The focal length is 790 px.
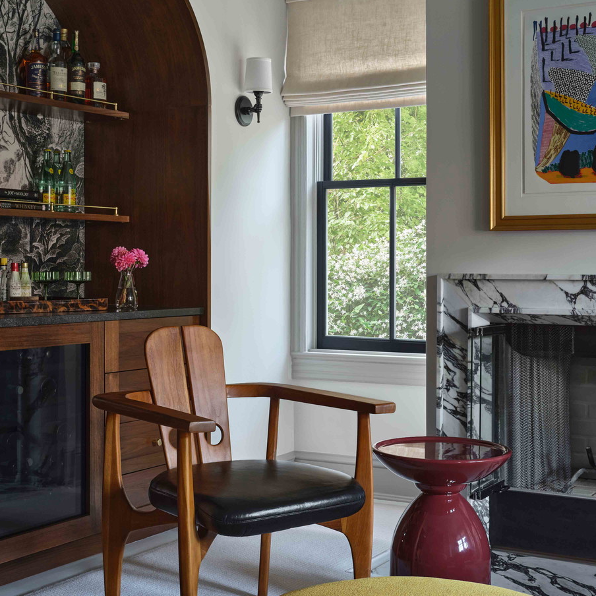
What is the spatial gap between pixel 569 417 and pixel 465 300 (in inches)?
22.0

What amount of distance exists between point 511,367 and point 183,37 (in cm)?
194

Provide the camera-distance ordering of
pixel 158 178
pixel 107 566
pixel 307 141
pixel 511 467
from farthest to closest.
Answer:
1. pixel 307 141
2. pixel 158 178
3. pixel 511 467
4. pixel 107 566

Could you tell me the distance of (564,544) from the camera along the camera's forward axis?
275 centimetres

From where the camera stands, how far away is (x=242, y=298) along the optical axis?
3779 mm

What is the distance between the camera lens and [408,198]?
13.3 ft

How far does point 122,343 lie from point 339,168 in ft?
5.65

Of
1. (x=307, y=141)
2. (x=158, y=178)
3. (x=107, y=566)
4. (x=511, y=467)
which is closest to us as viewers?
(x=107, y=566)

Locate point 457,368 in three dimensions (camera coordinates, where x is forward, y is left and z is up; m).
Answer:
(2.80, -0.56, -0.25)

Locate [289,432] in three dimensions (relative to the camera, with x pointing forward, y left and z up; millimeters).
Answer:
(4238, 44, -719)

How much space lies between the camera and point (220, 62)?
3551mm

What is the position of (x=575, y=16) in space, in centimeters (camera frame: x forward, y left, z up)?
(258, -91, 92)

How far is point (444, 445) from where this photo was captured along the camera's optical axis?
226 cm

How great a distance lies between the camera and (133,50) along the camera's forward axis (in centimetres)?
349

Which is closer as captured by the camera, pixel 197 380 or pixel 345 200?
pixel 197 380

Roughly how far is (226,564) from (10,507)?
0.82m

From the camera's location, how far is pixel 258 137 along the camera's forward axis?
388cm

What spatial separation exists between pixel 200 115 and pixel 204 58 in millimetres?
245

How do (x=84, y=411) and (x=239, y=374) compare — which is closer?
(x=84, y=411)

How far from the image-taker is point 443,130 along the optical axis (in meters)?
2.82

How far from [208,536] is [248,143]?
2099 millimetres

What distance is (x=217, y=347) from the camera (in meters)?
2.67

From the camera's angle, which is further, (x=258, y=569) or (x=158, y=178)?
(x=158, y=178)
